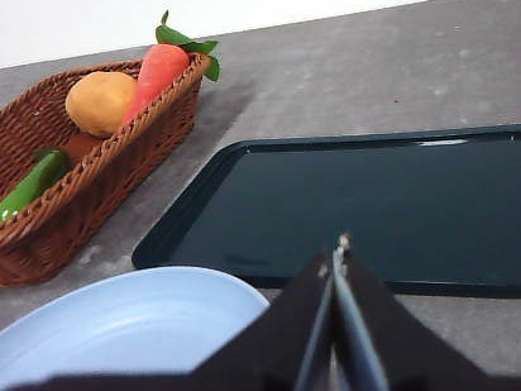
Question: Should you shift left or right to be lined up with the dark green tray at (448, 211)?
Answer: right

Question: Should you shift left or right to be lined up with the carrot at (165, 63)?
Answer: left

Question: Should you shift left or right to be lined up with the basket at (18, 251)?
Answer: left

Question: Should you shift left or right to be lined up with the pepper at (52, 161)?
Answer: left

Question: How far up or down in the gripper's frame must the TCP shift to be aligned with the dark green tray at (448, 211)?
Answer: down: 0.089 m

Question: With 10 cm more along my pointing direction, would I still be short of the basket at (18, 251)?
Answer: yes

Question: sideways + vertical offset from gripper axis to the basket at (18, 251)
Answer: left: 0.195 m, down: 0.112 m

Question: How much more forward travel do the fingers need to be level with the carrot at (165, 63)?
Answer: 0.393 m

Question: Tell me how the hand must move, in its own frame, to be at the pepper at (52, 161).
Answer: left: 0.228 m, down: 0.102 m, forward: 0.317 m

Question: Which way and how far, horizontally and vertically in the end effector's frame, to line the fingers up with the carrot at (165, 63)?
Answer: left: 0.151 m, down: 0.038 m

